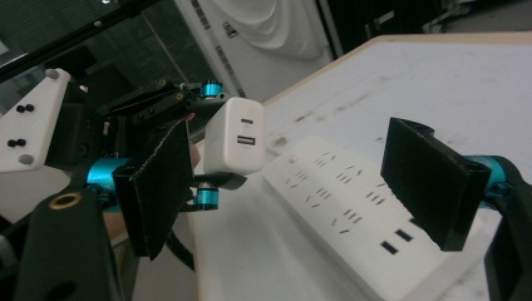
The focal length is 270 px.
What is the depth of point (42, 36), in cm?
195.4
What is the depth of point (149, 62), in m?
2.252
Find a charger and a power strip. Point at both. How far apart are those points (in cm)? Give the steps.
Charger: at (235, 143), depth ≈ 17.1 cm
Power strip: at (350, 212), depth ≈ 22.8 cm
Gap across the image ≈ 10.6 cm
Depth gap = 22.8 − 17.1 = 5.7 cm
Straight-line distance = √(gap across the image² + depth gap²) = √(10.6² + 5.7²) = 12.0 cm
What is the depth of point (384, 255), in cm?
18.6
